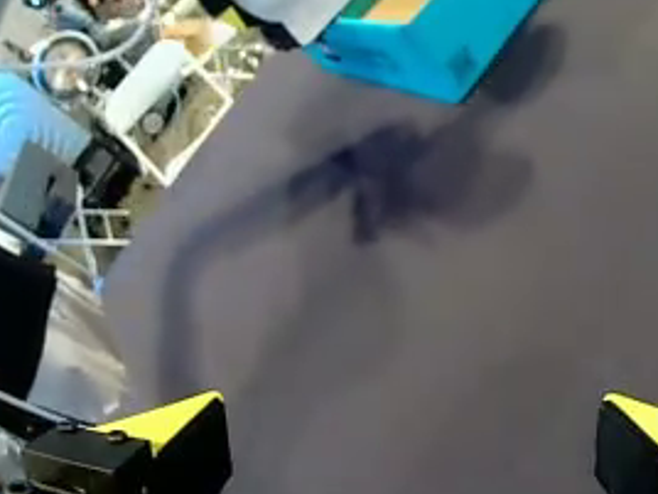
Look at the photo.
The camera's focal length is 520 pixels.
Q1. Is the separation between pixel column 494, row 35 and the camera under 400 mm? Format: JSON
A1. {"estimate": false}

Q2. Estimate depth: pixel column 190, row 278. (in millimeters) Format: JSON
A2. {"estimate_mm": 856}

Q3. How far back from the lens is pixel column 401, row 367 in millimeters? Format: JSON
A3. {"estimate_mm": 520}

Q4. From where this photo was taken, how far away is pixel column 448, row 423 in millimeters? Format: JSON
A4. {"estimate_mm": 457}

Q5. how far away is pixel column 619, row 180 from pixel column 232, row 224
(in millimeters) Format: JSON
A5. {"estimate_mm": 599}

